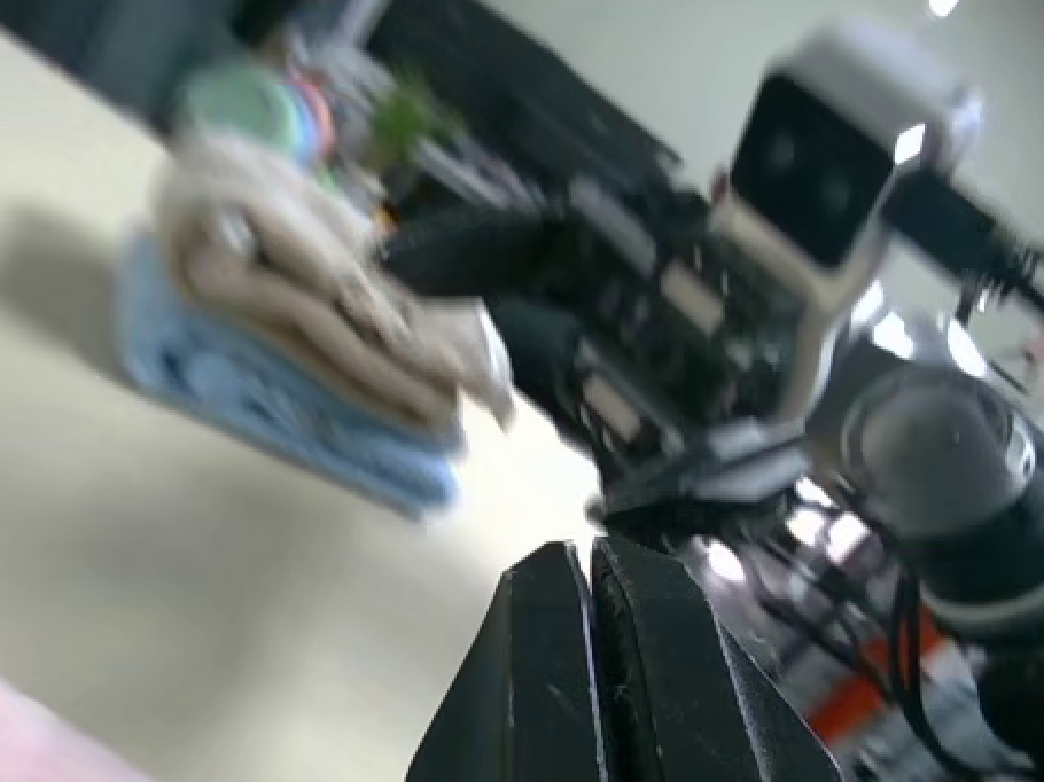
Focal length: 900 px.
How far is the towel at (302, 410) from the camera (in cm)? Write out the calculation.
Physical size ≈ 16.5 cm
Edge pixels: (117, 295), (448, 501)
Size in the image = √((448 − 117)² + (501 − 295)²) = 390 px
Distance = focal length × physical size / size in the image = 900 × 16.5 / 390 = 38.1 cm
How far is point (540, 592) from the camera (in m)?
0.08
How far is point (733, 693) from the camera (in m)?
0.07
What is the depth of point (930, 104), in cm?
19.8
